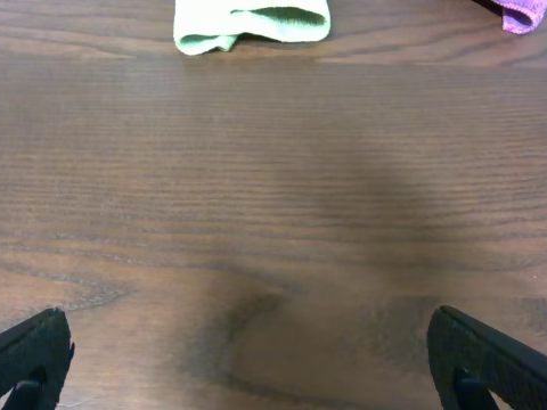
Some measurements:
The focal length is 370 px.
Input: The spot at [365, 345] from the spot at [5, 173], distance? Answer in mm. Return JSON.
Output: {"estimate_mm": 230}
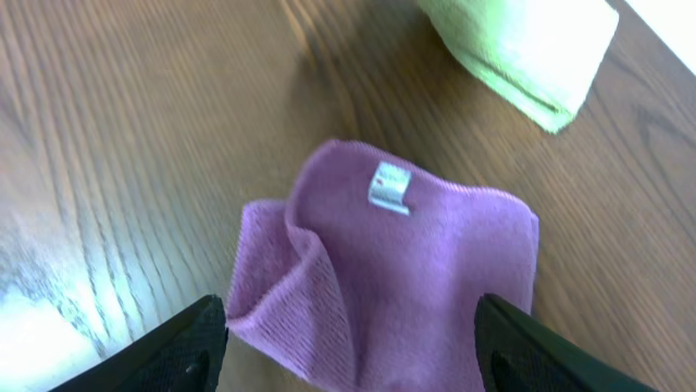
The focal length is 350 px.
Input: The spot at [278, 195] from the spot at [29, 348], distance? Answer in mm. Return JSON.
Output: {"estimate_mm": 150}
